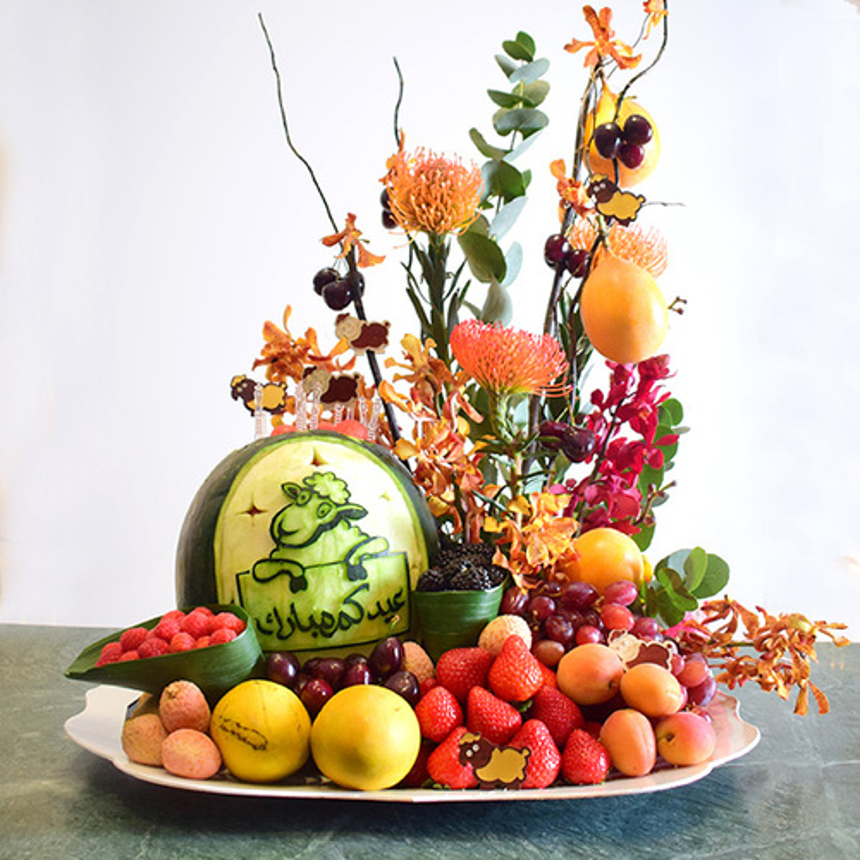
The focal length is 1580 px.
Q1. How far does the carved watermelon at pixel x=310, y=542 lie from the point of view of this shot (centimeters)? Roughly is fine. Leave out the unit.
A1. 114

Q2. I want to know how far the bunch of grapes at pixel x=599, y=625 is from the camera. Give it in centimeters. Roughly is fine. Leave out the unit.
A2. 114

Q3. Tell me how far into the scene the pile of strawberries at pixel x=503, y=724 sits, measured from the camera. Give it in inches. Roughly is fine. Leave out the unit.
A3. 41

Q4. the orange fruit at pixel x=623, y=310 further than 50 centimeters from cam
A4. yes

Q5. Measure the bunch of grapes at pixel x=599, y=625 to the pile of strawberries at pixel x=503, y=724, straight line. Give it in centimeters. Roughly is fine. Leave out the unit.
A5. 13

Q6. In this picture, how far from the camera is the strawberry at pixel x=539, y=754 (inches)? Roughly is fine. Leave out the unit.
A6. 40

